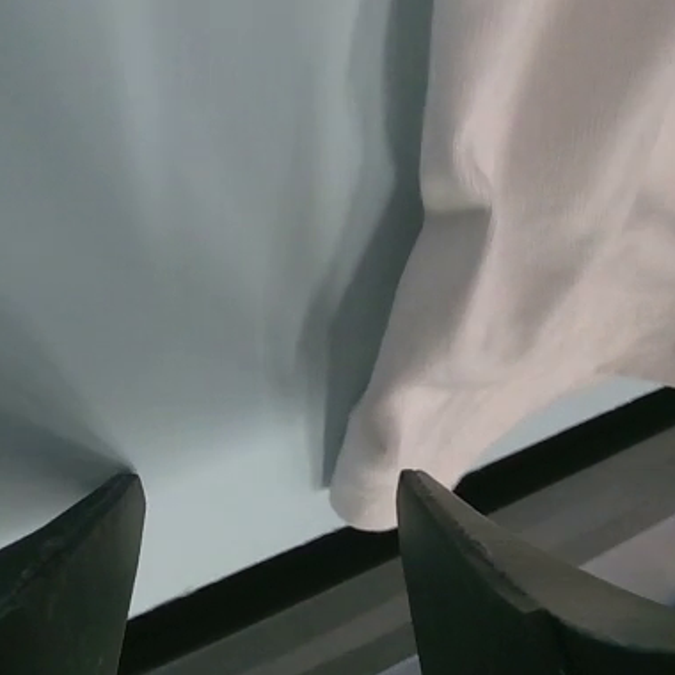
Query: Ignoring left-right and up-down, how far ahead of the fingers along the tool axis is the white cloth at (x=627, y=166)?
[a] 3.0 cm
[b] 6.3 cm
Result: [a]
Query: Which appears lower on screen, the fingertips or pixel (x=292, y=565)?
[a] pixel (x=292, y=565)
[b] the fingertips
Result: [a]
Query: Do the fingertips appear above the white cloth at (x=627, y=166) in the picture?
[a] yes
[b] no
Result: [b]
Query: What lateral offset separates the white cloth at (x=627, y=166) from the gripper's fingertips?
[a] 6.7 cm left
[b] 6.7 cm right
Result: [b]
